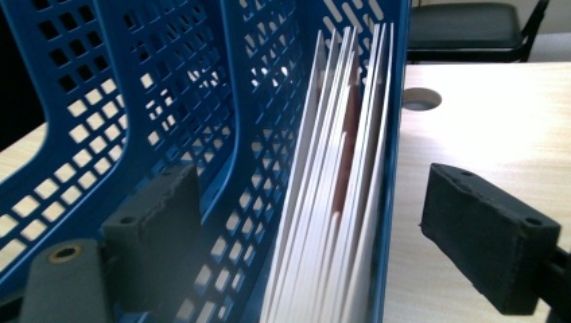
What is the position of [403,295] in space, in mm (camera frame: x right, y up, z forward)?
(77, -86, 187)

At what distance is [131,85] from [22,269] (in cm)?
11.8

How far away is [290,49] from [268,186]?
0.104 metres

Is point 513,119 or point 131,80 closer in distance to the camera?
point 131,80

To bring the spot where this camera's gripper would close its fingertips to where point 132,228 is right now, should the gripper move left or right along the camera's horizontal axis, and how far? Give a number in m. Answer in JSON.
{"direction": "left", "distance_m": 0.043}

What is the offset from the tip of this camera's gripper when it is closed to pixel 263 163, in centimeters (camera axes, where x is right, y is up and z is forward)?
(-2.3, 0.7, 8.9)

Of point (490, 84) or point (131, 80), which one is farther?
point (490, 84)

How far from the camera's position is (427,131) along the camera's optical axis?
0.986ft

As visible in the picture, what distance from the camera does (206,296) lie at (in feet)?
0.502

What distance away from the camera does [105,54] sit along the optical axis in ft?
0.864

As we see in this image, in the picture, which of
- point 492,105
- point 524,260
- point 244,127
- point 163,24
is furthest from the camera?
point 492,105

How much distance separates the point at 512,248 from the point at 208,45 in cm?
26.1

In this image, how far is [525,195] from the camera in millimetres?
226

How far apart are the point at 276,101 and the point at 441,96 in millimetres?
228

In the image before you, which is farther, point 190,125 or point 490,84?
point 490,84

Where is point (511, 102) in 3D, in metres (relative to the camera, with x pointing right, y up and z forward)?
(0.244, 0.064, 0.312)

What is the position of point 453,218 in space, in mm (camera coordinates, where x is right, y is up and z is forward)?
(48, -16, 83)

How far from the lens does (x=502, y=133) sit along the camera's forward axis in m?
0.280

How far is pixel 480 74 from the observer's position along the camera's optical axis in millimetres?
361

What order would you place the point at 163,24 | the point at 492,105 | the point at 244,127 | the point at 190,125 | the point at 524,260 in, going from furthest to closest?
the point at 492,105 > the point at 190,125 > the point at 163,24 > the point at 244,127 > the point at 524,260

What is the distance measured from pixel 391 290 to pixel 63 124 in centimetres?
28.0

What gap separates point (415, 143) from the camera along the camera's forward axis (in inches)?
11.42

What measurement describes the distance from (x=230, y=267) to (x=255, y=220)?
3.7 cm

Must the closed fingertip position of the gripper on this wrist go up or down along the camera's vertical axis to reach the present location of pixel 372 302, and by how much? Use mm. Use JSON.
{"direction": "down", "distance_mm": 44}

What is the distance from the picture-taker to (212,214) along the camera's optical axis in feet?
0.501

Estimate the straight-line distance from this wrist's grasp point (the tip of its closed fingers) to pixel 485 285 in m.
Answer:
0.062

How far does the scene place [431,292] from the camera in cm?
18.5
